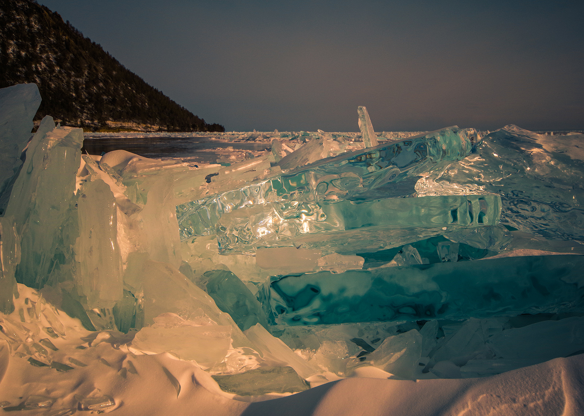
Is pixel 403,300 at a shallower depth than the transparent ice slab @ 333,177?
Yes.
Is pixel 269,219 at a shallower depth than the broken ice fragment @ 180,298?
No.
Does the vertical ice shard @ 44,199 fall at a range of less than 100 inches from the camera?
Yes.
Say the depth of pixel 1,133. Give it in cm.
157.9 centimeters.
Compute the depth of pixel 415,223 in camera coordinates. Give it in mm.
1774 millimeters.
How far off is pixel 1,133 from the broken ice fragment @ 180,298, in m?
1.120 meters.
